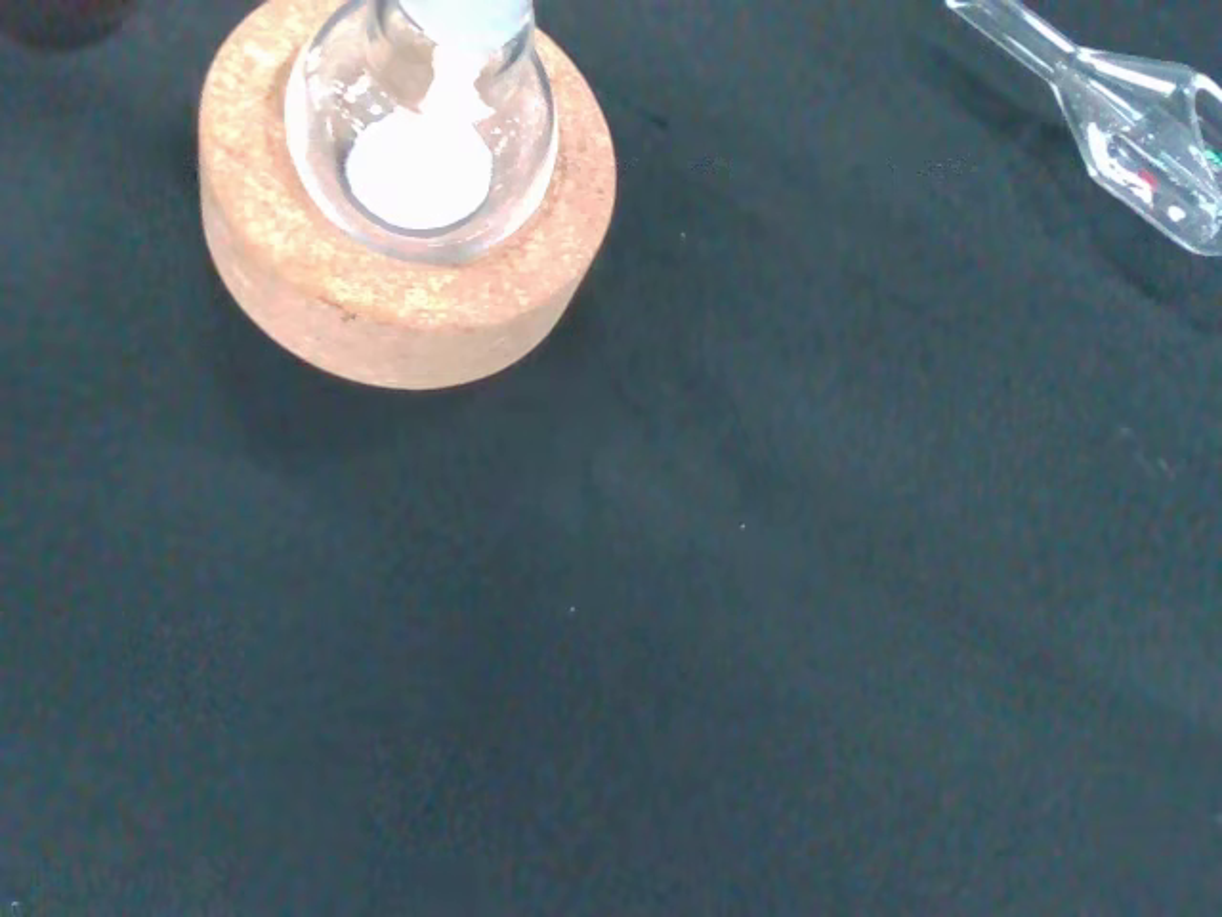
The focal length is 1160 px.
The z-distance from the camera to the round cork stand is two hundred nine millimetres.
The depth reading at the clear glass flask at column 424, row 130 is two hundred three millimetres.
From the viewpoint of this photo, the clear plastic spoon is three hundred thirteen millimetres away.
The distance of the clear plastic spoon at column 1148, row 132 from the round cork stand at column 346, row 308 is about two hundred twenty-five millimetres.
